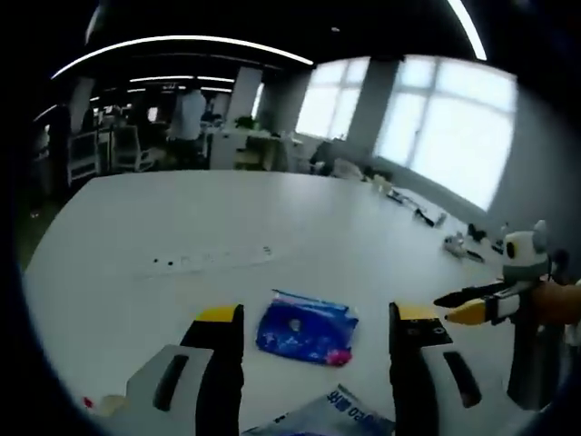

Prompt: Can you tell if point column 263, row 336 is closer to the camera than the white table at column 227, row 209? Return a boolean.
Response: True

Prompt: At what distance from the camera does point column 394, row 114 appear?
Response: About 2161 mm

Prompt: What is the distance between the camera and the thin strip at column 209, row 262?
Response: About 312 mm

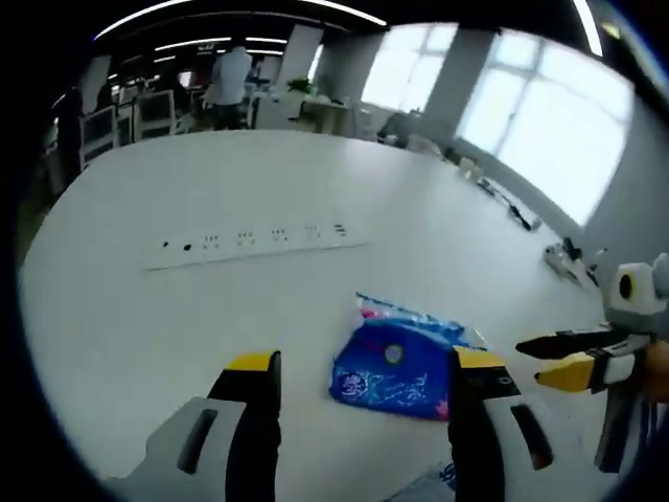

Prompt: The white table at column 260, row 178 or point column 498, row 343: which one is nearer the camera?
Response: Point column 498, row 343

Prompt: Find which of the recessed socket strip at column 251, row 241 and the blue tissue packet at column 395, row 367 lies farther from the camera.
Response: The recessed socket strip

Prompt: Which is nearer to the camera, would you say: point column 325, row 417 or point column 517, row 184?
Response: Point column 325, row 417

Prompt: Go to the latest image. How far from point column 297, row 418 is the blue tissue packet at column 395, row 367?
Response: About 89 mm

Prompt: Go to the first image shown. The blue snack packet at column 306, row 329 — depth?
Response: About 236 mm

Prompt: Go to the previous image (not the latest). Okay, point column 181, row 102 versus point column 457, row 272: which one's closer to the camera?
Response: Point column 457, row 272

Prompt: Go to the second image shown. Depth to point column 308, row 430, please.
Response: About 120 mm

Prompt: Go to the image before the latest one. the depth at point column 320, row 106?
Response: About 3314 mm

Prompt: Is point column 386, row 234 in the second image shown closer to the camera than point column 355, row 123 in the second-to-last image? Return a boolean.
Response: True

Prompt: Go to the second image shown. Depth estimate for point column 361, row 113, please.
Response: About 2463 mm

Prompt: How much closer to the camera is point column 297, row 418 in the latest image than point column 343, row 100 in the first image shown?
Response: 2724 mm

